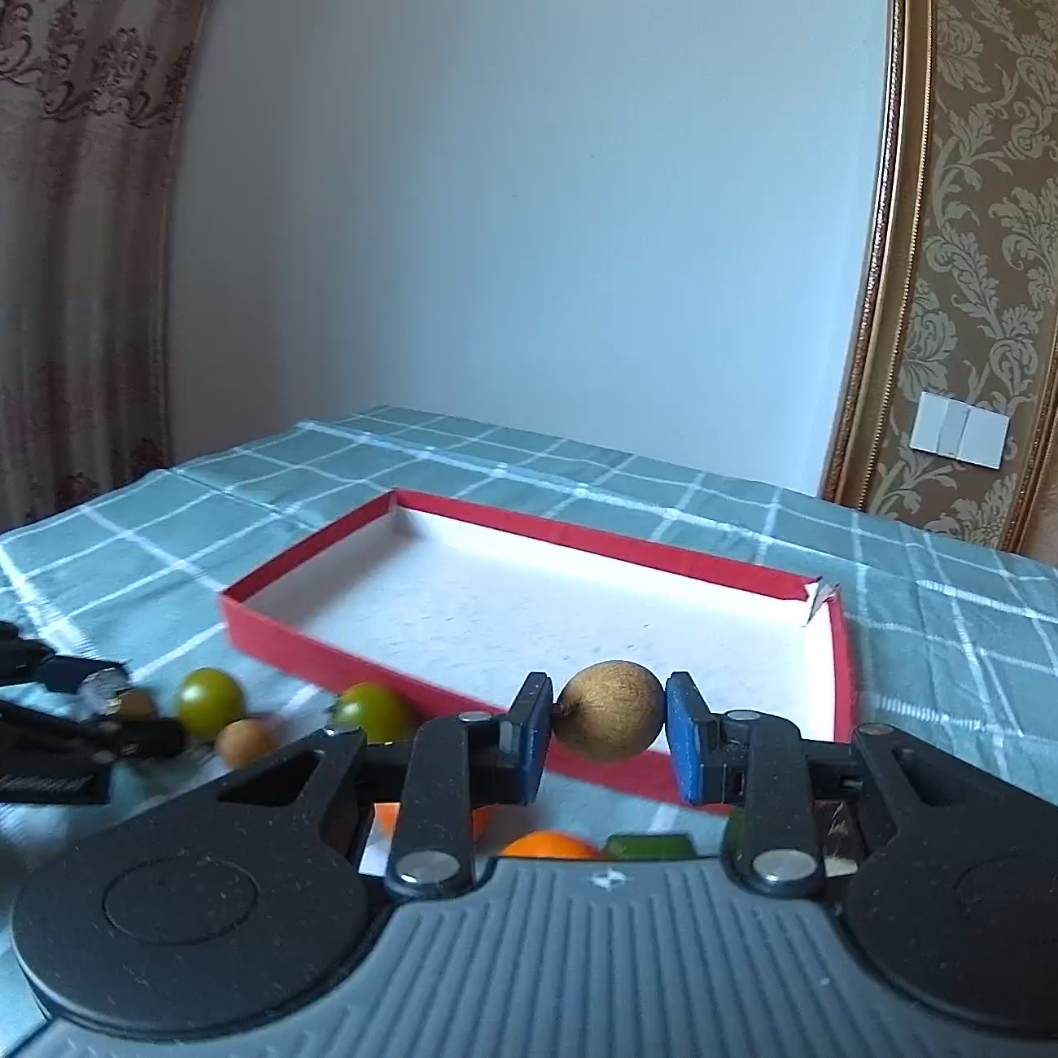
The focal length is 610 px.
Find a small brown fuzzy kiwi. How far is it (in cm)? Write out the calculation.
Position in the image: (606, 714)
Opposite edges: (587, 758), (634, 663)
Size in pixels = √((634 - 587)² + (758 - 663)²) = 106 px
Physical size ≈ 2.5 cm
Depth = focal length · physical size / size in pixels = 610 · 2.5 / 106 = 14.4 cm
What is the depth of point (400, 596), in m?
0.363
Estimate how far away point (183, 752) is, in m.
0.210
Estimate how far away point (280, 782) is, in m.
0.073
